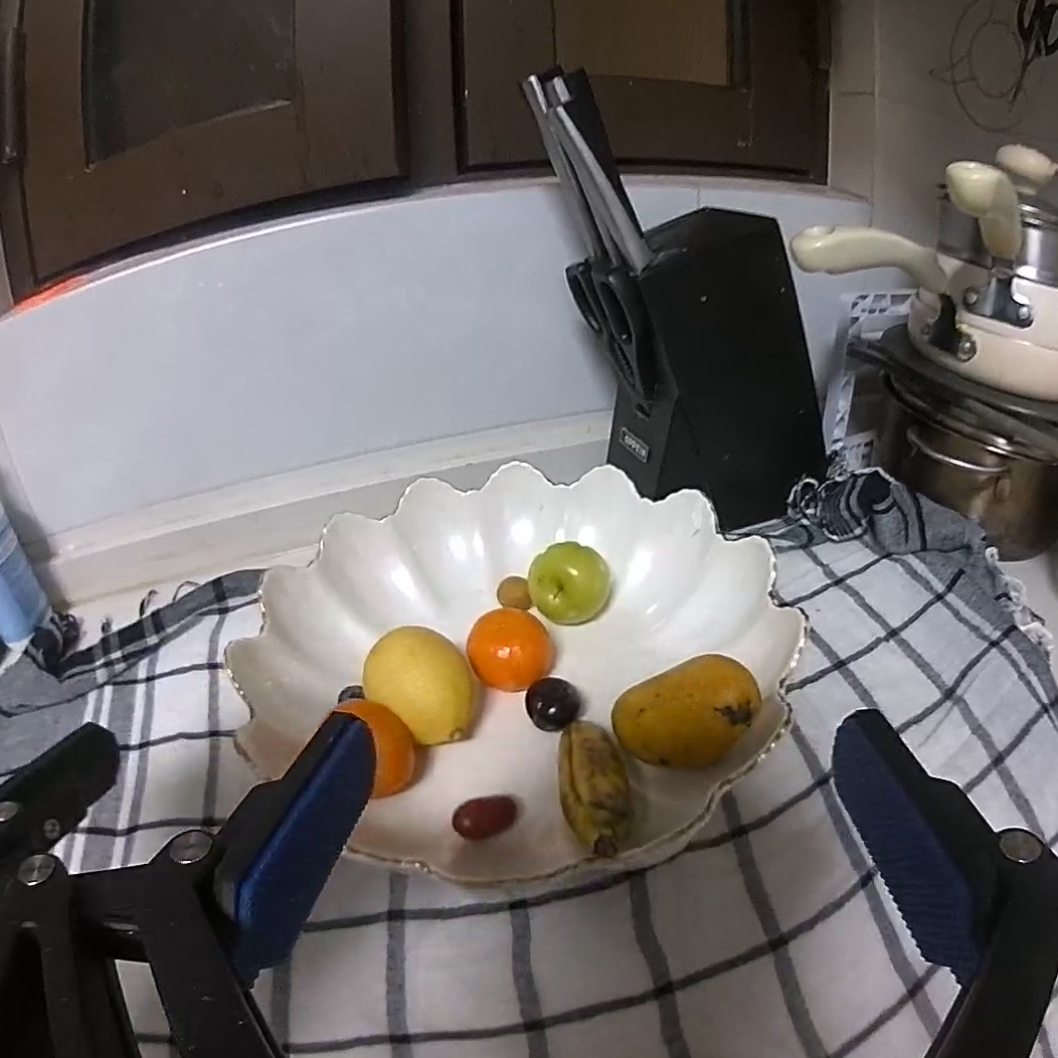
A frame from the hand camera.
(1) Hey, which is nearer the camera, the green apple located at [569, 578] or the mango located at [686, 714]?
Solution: the mango
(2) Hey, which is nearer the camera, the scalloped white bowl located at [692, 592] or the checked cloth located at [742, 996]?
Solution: the checked cloth
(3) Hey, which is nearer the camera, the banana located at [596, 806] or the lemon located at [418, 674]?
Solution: the banana
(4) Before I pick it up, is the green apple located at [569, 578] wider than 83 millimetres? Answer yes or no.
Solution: No.
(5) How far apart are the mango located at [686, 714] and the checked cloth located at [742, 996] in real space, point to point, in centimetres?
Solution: Around 12.5 centimetres, point to point.
